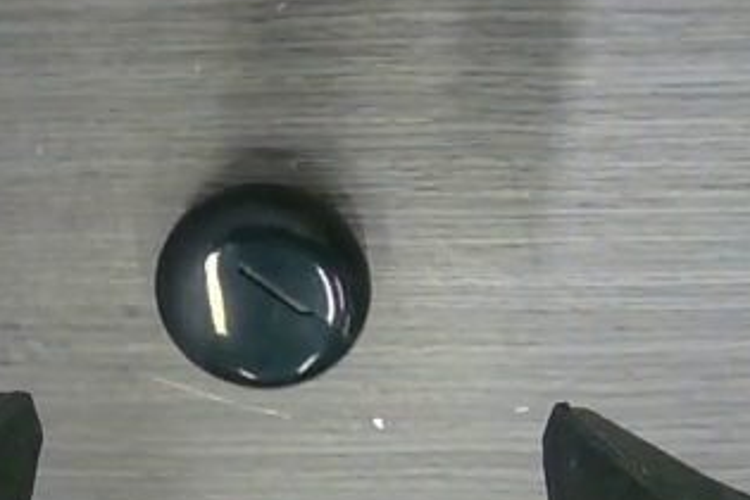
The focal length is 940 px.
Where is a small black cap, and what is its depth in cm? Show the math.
Pixel: (260, 267)
Edge pixels: (155, 285), (367, 285)
Size in pixels = 367 - 155 = 212 px
Physical size ≈ 4.7 cm
Depth = focal length × physical size / size in pixels = 940 × 4.7 / 212 = 20.8 cm
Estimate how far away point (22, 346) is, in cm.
23.9
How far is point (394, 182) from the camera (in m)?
0.212
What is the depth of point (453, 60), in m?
0.198
